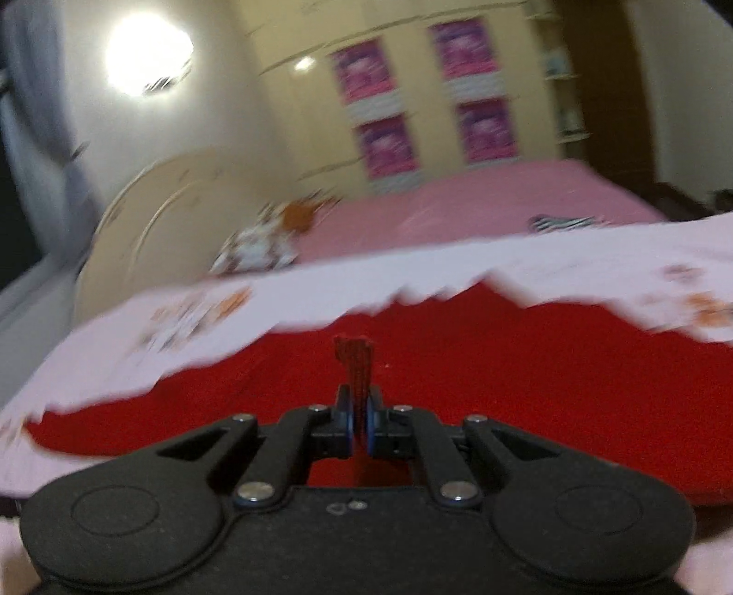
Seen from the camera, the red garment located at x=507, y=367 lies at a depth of 0.244 m.
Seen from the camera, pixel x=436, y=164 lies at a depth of 2.377 m.
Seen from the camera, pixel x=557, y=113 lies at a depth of 2.243 m.
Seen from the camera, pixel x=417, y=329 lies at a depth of 0.323 m.
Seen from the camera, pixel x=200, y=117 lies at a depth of 1.668 m.
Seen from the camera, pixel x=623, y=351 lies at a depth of 0.213 m.
